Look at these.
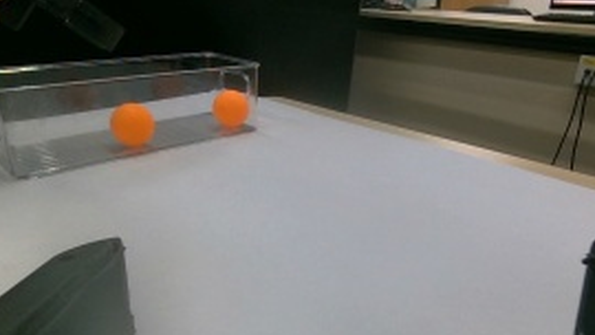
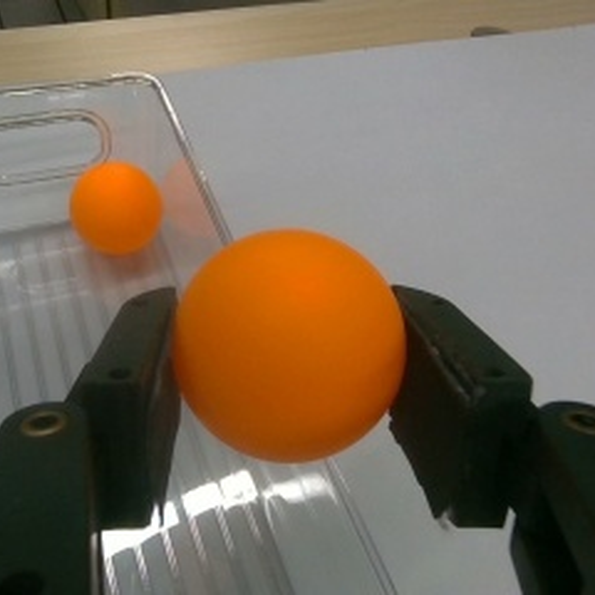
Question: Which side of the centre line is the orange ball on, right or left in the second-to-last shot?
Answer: left

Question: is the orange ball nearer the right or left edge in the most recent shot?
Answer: left

